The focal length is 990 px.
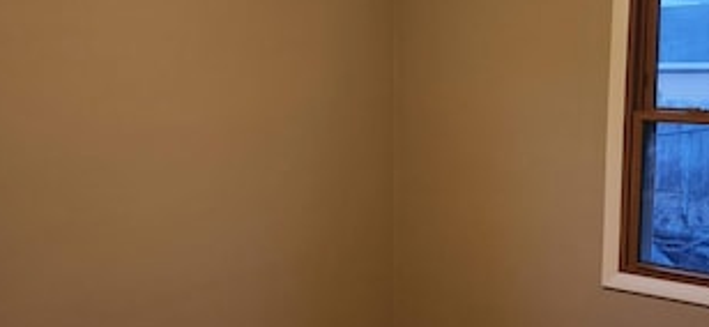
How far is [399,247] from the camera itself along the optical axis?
396 cm

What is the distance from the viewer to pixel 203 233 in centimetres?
331

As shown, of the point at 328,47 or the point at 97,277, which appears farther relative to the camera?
the point at 328,47

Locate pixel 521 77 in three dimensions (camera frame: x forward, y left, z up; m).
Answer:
(3.46, -0.58, 0.30)

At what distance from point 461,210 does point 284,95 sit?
0.79 metres

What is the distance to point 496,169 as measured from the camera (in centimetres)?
357

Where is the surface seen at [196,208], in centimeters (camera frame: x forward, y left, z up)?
(328, 52, -15)

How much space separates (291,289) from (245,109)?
2.27 ft

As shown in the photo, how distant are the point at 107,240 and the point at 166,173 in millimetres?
292

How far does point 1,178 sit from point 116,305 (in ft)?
1.82

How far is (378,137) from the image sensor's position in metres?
3.86

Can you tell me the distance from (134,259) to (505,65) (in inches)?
56.6

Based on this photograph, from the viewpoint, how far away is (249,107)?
3405mm

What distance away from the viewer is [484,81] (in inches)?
141

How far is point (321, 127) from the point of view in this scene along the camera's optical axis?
12.0 feet

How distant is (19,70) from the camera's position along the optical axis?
111 inches

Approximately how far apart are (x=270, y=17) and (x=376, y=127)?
25.9 inches

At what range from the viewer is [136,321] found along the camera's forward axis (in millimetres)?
3153

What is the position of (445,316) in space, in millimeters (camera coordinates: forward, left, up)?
(3817, -352, -593)

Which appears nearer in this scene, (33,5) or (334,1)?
(33,5)

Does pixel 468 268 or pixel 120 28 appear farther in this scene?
pixel 468 268
